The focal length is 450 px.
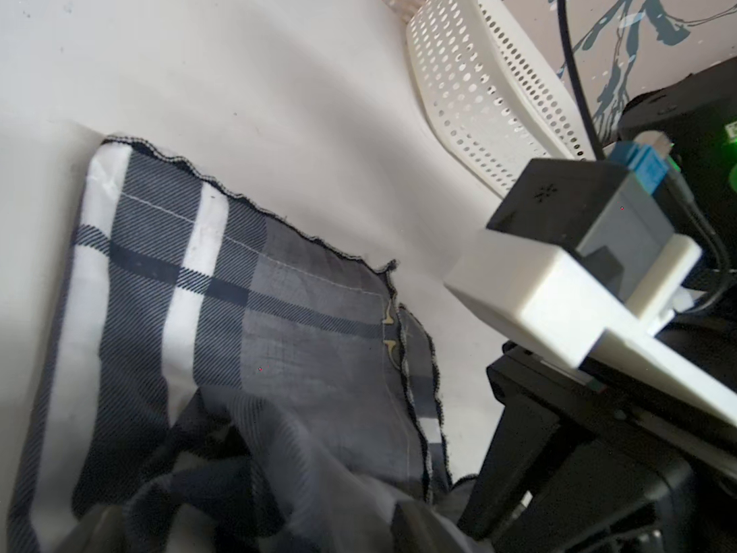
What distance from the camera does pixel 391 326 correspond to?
0.902 feet

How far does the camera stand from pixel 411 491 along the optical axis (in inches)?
8.78

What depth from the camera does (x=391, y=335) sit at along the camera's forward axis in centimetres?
27.2

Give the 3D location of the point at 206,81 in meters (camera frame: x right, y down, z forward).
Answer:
(-0.089, -0.101, 0.233)

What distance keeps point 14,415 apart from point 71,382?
0.017m

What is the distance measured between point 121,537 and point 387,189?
30.2cm

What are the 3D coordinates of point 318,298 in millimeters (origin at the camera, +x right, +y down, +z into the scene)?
(-26, 10, 226)

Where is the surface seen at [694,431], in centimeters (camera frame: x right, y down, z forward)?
(9.1, 4.2, 15.9)

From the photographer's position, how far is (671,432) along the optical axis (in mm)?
161

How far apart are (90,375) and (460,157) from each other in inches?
17.76

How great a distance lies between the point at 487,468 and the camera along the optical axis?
0.576 feet

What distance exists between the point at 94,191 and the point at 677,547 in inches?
8.04

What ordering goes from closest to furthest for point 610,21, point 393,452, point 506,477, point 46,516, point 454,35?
point 46,516
point 506,477
point 393,452
point 454,35
point 610,21

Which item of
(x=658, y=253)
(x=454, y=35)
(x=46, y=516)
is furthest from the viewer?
(x=454, y=35)

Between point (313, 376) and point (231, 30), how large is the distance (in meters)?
0.211

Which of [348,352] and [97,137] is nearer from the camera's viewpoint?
[97,137]

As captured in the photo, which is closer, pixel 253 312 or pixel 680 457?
pixel 680 457

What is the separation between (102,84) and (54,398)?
0.129m

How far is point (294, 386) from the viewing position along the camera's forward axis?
0.192m

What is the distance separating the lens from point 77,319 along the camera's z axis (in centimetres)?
12.6

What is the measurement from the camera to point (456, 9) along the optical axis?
0.475 m

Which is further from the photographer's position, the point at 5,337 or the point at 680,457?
the point at 680,457

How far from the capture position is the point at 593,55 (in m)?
0.761
